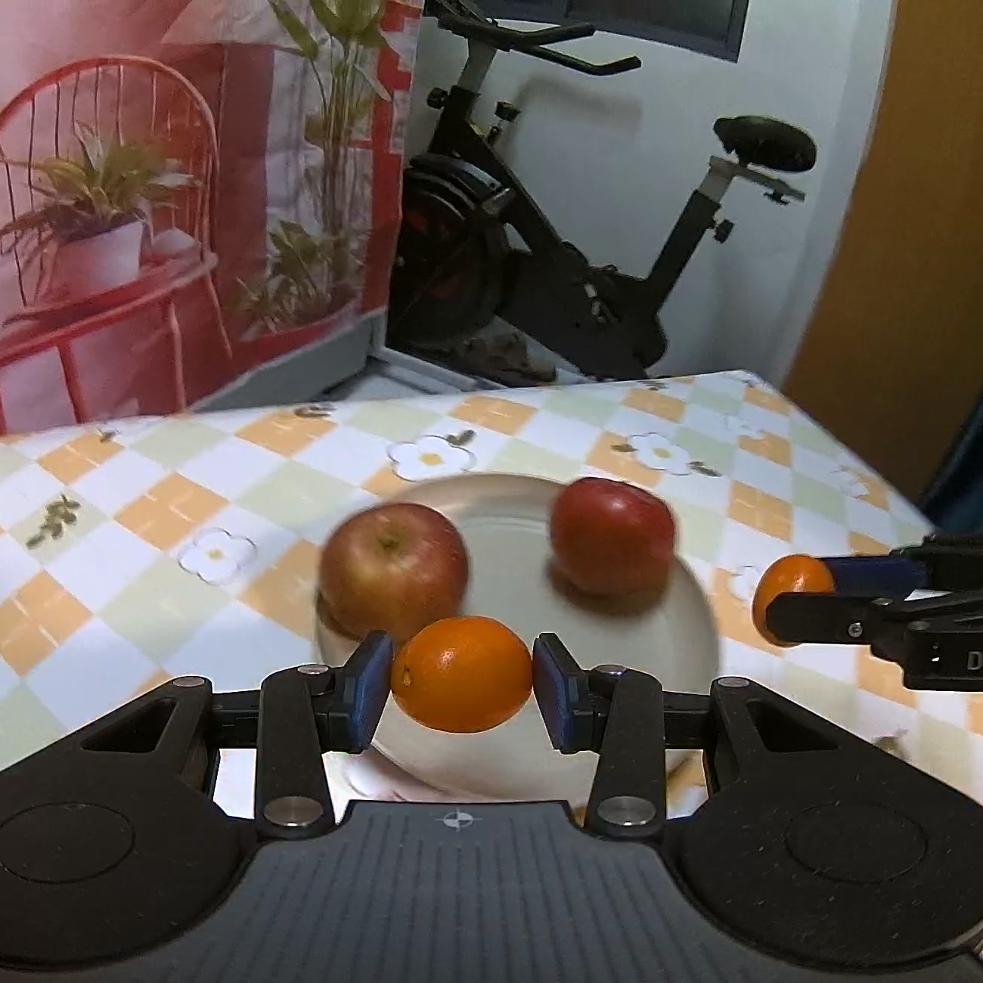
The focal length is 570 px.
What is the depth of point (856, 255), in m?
0.60
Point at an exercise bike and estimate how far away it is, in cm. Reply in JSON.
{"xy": [460, 274], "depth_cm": 124.4}
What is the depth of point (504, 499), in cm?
32.8
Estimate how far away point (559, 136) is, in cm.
119.4
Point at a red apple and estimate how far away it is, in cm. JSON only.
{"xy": [396, 565], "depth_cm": 22.6}
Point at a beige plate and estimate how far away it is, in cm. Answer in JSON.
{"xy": [669, 640], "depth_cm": 27.2}
